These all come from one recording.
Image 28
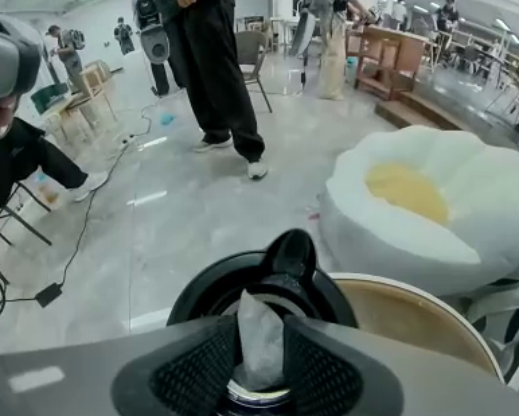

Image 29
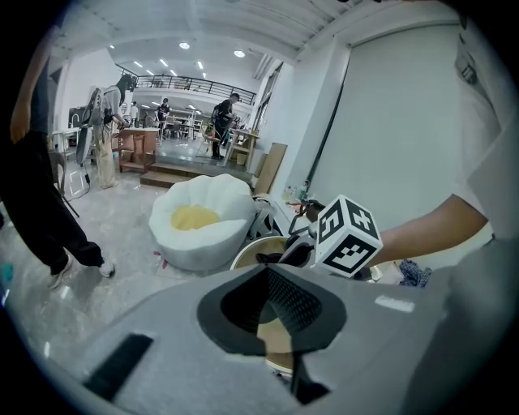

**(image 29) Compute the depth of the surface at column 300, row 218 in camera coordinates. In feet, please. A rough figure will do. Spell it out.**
four feet

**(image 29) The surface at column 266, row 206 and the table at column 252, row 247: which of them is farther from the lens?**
the surface at column 266, row 206

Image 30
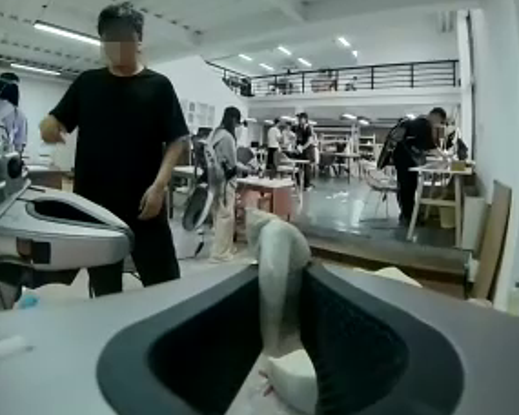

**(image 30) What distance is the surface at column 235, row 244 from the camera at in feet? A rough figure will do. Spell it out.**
eleven feet

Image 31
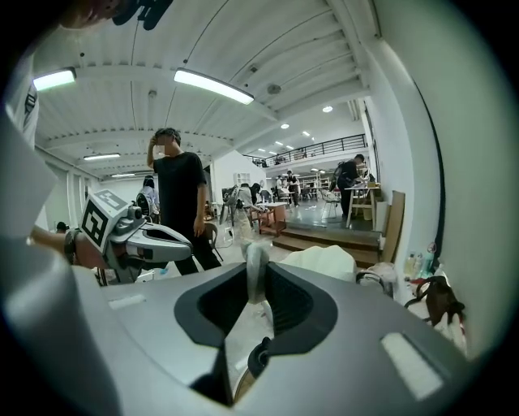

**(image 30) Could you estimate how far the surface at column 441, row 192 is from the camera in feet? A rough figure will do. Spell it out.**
ten feet

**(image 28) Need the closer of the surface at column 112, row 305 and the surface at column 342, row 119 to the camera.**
the surface at column 112, row 305

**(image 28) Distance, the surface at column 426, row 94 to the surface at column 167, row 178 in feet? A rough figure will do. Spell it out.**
nine feet

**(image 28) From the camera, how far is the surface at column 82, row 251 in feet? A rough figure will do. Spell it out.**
three feet

